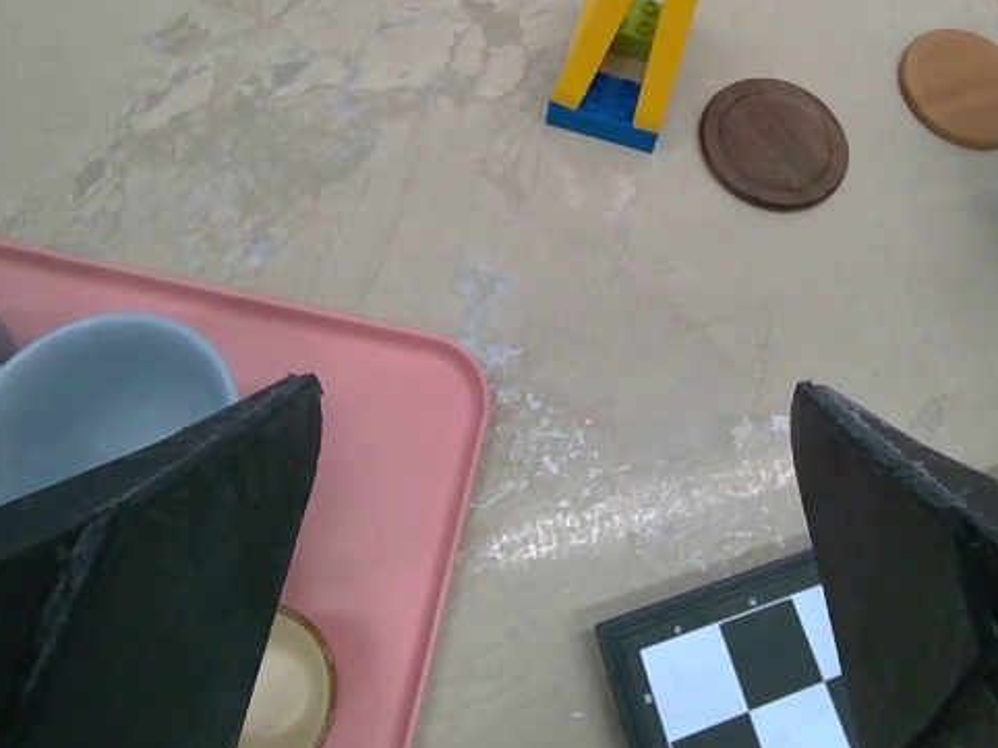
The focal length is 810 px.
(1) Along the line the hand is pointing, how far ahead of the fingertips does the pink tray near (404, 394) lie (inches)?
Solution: 5.2
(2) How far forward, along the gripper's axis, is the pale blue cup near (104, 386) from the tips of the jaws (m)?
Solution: 0.090
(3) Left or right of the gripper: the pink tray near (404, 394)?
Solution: left
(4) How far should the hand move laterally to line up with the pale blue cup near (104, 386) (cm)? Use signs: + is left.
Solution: +18.0
